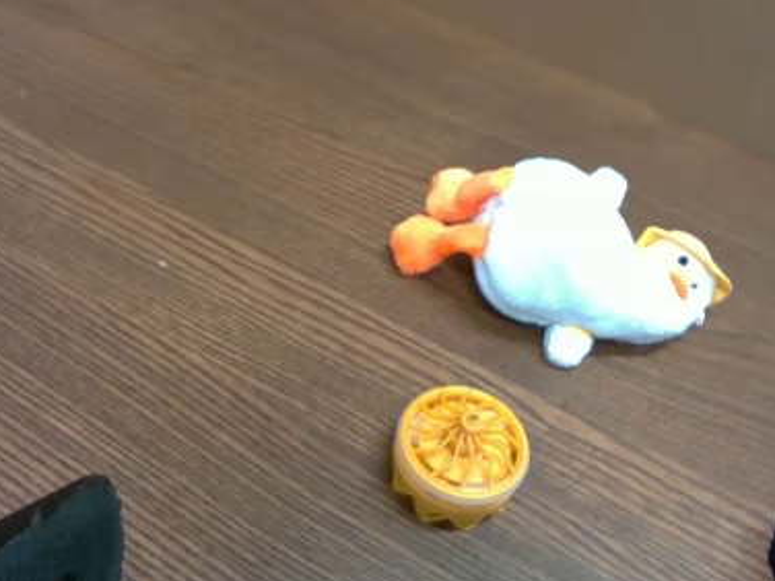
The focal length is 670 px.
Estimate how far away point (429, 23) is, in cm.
60.4
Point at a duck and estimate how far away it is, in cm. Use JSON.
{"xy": [584, 277], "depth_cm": 30.9}
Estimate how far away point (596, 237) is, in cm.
31.1
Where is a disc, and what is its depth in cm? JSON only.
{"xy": [460, 452], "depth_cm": 24.7}
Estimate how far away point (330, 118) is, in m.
0.44
